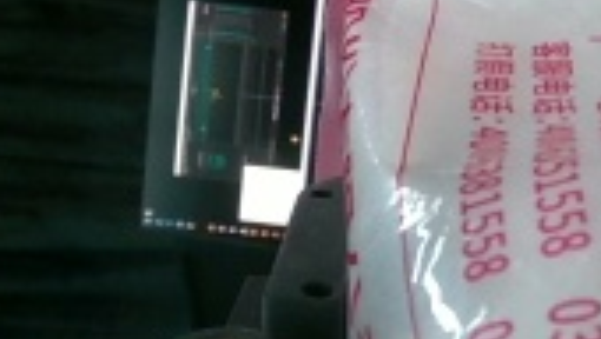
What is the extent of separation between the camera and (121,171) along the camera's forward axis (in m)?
2.305

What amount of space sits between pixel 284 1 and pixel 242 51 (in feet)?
0.499

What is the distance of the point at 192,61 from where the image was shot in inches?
73.76

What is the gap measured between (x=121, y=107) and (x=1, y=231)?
505 mm

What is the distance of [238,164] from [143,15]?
645 mm

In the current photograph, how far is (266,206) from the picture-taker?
1.877m

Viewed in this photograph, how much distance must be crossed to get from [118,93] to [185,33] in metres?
0.493

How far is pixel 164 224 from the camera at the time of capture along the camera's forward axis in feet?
6.245

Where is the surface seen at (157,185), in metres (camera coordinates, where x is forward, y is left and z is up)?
(1.897, 0.331, -0.042)

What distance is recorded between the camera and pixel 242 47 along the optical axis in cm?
185.8

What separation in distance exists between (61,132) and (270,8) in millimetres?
805

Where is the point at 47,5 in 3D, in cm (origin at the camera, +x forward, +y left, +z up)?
(229.5, 68.6, 44.9)

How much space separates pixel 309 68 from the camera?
1.846m

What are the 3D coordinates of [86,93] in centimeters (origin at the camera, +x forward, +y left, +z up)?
(230.0, 59.0, 20.8)

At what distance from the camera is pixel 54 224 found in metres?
2.333

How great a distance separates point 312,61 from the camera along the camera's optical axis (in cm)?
184.5

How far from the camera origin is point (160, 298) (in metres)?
2.317
